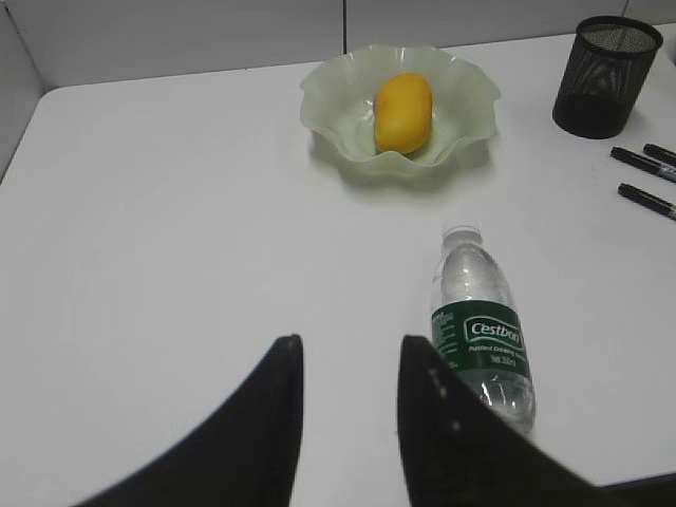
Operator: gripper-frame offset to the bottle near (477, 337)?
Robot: 8.9 centimetres right, 11.3 centimetres down and 19.5 centimetres forward.
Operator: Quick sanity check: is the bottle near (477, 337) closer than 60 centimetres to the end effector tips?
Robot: Yes.
